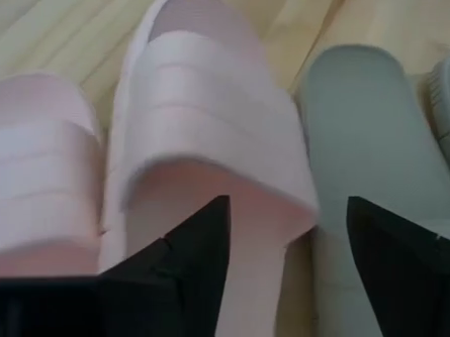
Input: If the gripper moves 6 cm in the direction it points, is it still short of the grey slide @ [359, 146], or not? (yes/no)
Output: yes
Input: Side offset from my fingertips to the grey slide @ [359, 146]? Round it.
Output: From here, 0.05 m to the right.
